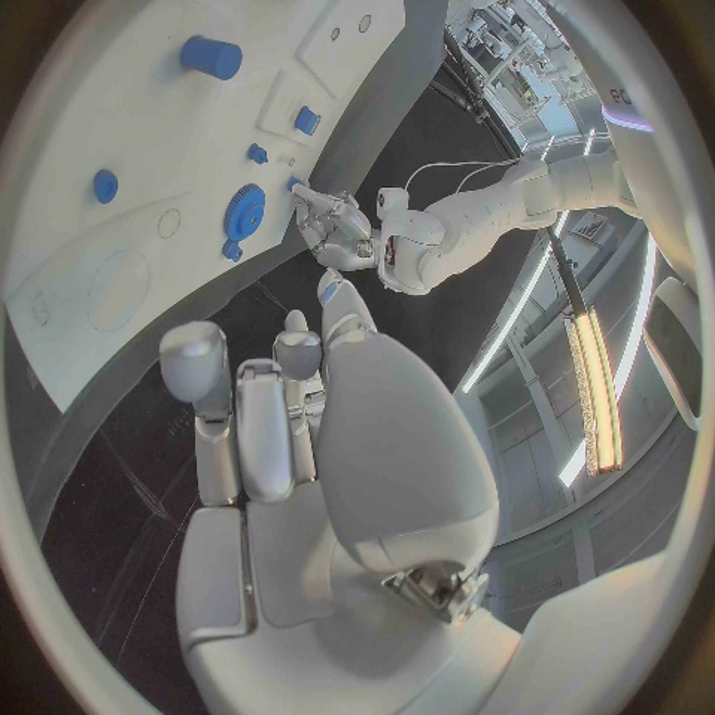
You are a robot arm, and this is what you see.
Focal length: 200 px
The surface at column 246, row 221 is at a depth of twenty centimetres.
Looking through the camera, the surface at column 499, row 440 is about two hundred forty-four centimetres away.
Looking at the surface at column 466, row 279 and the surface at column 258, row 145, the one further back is the surface at column 466, row 279.
